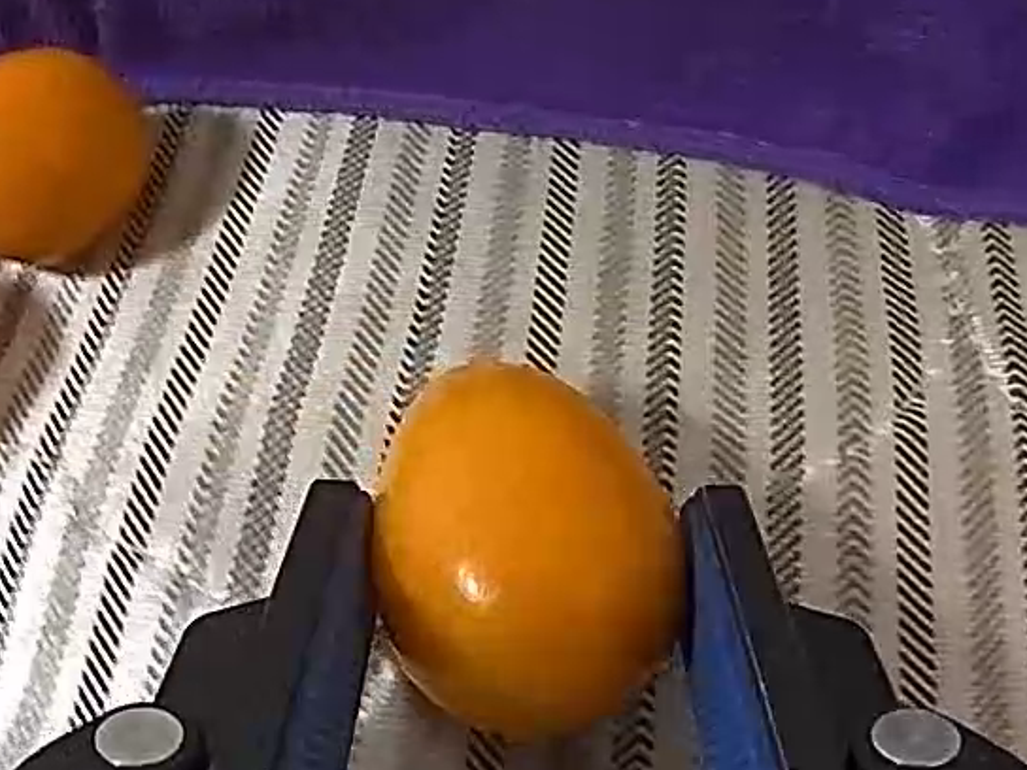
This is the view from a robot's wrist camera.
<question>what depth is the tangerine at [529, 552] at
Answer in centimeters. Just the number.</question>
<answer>10.3</answer>
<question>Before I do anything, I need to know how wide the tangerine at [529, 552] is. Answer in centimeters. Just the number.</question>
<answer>2.9</answer>
